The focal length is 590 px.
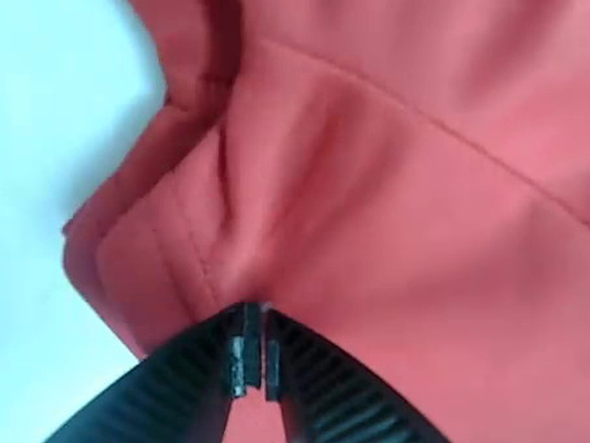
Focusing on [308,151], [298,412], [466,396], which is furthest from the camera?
[466,396]

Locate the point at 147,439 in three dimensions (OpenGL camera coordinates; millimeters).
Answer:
(-23, -33, -89)

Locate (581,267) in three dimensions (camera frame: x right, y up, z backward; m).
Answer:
(0.063, -0.010, -0.129)

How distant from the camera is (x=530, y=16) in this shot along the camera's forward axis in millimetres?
107

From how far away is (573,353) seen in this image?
0.444 ft

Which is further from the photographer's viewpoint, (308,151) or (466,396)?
(466,396)

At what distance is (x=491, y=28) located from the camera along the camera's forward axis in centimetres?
10.8

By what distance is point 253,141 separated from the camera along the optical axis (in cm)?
11.3

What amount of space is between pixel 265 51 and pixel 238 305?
0.174 feet

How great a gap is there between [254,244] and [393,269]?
0.101 feet

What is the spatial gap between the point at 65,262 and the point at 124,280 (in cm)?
1.2

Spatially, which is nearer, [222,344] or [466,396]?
[222,344]

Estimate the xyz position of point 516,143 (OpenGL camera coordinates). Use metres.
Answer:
(0.044, 0.015, -0.118)

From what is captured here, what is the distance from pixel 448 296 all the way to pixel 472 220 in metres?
0.019

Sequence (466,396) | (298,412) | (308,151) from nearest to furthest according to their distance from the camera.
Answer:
1. (298,412)
2. (308,151)
3. (466,396)

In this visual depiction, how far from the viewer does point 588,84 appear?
4.48 inches

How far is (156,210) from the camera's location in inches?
4.65

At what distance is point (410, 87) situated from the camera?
0.368 feet

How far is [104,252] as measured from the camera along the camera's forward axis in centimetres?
12.1

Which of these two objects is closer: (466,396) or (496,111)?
(496,111)

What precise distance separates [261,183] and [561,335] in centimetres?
7.8

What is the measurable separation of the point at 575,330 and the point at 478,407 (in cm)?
3.0

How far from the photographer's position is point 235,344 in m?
0.117
